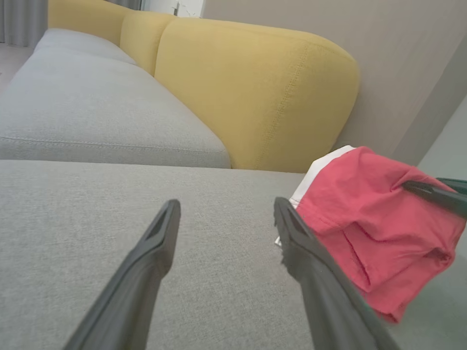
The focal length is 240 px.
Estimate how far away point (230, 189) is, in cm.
37.2
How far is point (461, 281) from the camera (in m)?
0.359
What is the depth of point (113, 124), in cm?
52.6
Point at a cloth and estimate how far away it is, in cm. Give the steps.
Pixel: (388, 235)
Endpoints: (314, 161), (438, 273)
Span in pixels = √((438 − 314)² + (273 − 161)²) = 167 px
True span ≈ 17.4 cm
Distance from the camera = focal length × true span / span in pixels = 240 × 17.4 / 167 = 25.0 cm
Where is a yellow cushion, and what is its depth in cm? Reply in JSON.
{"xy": [262, 79], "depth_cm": 62.7}
